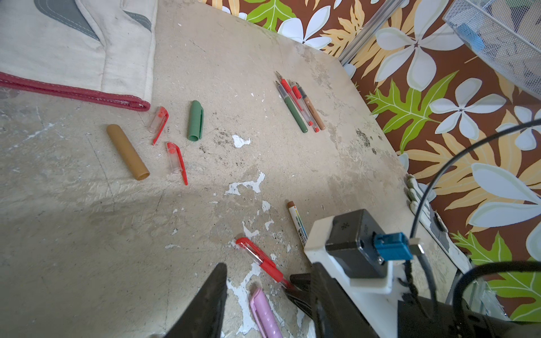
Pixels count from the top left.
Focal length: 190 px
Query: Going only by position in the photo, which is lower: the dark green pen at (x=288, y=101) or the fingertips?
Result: the fingertips
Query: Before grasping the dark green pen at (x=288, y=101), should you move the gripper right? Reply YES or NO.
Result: YES
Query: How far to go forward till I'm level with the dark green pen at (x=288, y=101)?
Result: 34.1 centimetres
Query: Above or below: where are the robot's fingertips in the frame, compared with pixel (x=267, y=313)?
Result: above
